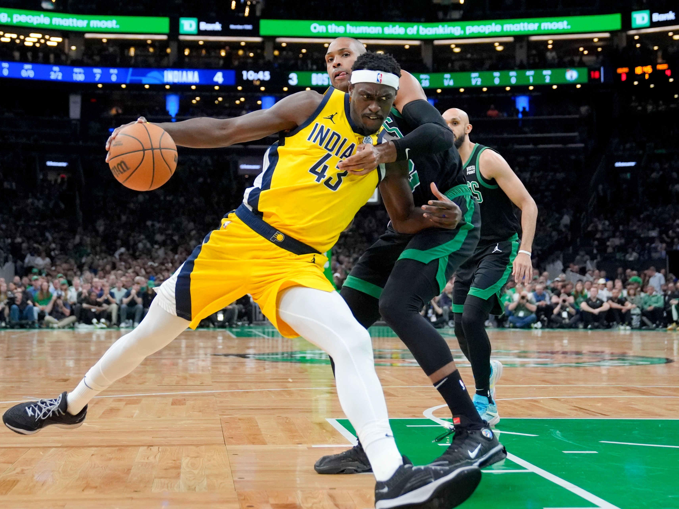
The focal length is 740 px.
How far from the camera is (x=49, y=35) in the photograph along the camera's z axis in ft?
111

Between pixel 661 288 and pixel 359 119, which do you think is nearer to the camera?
pixel 359 119

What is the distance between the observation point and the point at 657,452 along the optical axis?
12.2 ft

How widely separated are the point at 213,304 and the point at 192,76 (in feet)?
103

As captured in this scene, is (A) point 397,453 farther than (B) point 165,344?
No

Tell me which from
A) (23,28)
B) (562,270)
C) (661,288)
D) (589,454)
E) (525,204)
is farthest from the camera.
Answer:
(23,28)

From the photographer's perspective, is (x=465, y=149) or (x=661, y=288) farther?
(x=661, y=288)

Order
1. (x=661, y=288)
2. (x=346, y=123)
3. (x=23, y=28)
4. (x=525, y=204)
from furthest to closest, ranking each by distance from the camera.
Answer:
(x=23, y=28) → (x=661, y=288) → (x=525, y=204) → (x=346, y=123)

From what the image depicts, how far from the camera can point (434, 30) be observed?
34.3 meters

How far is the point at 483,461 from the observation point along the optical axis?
3.23 m

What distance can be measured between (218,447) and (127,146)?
165 cm

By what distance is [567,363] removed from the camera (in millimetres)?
8886

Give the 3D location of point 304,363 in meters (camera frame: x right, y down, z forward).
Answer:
(-0.42, 1.29, 8.75)

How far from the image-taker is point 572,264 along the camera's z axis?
2643 cm

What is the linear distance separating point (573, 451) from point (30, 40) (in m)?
35.4

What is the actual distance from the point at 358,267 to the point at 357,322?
1.06 meters

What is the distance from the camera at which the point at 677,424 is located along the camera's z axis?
4542 mm

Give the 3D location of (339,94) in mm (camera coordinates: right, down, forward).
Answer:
(-1, -681, 3135)

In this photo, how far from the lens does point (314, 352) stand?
34.8 ft

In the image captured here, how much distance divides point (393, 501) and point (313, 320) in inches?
28.2

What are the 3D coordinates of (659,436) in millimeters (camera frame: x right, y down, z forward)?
(1792, 1021, 4151)

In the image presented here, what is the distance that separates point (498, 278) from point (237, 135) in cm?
223

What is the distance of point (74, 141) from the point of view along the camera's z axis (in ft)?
100
